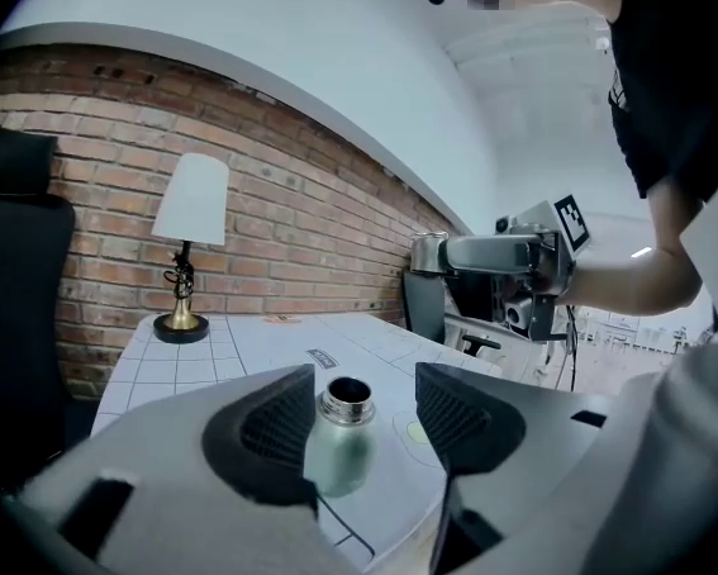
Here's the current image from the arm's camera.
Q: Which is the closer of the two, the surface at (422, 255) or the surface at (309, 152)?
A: the surface at (422, 255)
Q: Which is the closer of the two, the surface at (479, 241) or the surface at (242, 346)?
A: the surface at (479, 241)
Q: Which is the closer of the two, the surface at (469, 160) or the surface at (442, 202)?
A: the surface at (442, 202)
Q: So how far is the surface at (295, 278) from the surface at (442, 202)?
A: around 93.1 centimetres
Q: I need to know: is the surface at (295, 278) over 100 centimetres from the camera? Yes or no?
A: no
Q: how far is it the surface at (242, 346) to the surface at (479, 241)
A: around 45.7 centimetres
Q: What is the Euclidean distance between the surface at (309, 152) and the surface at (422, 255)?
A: around 64.2 centimetres
